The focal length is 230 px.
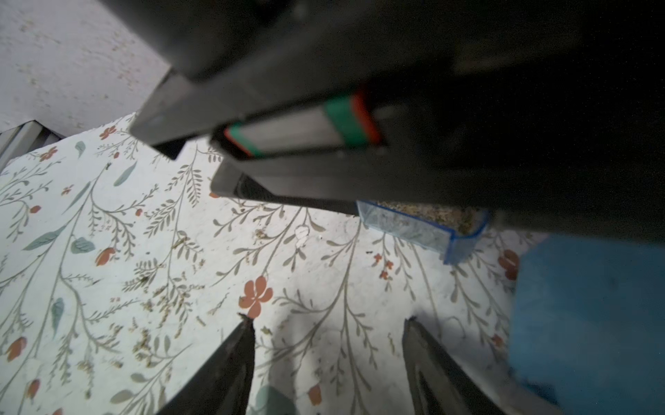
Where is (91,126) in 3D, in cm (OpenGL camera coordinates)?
(-32.1, 9.7, -31.3)

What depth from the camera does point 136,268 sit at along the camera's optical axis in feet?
0.47

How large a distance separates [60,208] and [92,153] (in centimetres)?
6.1

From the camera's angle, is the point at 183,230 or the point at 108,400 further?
the point at 183,230

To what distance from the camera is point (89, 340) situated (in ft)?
0.41

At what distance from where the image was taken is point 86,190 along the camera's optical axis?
194 millimetres

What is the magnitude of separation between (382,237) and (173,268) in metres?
0.12

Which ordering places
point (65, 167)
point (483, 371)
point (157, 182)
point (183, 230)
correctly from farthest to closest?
point (65, 167)
point (157, 182)
point (183, 230)
point (483, 371)

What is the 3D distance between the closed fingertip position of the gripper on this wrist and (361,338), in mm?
16

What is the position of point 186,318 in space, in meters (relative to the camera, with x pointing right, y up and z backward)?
(-0.075, -0.056, -0.122)

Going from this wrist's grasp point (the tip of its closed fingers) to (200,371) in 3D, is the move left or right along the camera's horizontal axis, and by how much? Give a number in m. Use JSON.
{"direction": "left", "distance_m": 0.040}

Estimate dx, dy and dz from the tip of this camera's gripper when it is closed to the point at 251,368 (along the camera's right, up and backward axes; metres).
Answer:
(-0.031, -0.008, 0.006)

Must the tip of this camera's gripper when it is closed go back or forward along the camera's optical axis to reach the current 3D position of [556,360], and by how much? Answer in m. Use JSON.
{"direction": "back", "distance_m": 0.027}

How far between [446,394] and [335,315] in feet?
0.18

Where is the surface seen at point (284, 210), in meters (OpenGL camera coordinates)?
(-0.028, -0.004, -0.147)

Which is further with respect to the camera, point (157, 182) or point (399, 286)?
point (157, 182)

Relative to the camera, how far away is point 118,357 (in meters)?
0.12

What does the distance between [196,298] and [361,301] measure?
89 millimetres

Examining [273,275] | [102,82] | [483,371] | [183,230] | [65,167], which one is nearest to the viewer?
[483,371]

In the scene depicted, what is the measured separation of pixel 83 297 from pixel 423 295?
195mm

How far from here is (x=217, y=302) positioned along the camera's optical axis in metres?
0.12

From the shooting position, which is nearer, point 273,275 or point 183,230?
point 273,275

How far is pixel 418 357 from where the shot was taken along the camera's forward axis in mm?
77

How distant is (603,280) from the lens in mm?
60

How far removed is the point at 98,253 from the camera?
6.14 inches

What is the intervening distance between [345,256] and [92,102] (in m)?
0.38

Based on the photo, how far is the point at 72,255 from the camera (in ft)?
0.52
